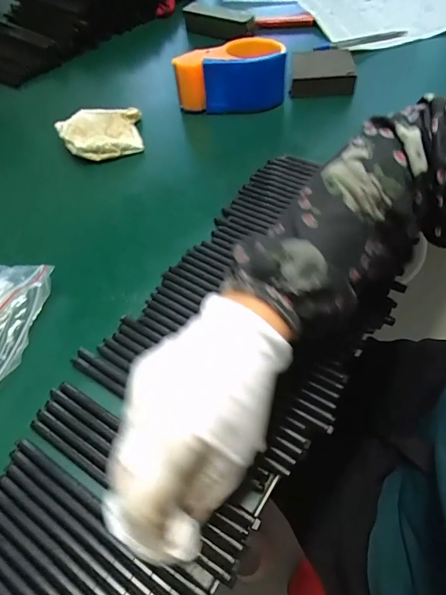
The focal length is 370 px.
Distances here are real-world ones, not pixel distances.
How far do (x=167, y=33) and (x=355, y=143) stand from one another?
610 mm

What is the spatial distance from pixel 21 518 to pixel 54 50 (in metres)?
0.68

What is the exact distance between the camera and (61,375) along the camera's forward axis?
0.30 meters

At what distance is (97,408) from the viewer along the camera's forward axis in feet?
0.92

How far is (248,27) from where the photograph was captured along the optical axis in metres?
0.60

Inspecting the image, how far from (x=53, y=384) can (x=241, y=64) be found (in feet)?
1.32

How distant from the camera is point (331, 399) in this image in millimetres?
266

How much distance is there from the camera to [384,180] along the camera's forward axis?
22.1 centimetres

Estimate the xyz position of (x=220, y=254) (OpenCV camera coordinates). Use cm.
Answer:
(-0.3, -3.9, 34.5)

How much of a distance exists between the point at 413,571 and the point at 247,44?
613 mm

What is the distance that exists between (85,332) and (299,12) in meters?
0.66

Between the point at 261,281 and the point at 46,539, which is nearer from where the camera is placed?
the point at 261,281

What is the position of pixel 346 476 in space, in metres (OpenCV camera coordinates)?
(0.136, 0.197, 0.412)

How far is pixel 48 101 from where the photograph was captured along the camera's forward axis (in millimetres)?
591

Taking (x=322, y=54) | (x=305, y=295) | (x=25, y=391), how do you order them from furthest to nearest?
(x=322, y=54) > (x=25, y=391) > (x=305, y=295)

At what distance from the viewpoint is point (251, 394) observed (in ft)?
0.63

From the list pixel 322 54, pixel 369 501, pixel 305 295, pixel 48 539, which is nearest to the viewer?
pixel 305 295

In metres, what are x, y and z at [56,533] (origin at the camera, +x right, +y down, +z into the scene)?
(-0.105, 0.149, 0.236)

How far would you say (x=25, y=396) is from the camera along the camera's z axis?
0.29m

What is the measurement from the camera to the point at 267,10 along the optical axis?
0.71 m

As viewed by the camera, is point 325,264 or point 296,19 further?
point 296,19

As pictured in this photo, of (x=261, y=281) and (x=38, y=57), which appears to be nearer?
(x=261, y=281)

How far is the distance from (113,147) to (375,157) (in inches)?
12.82
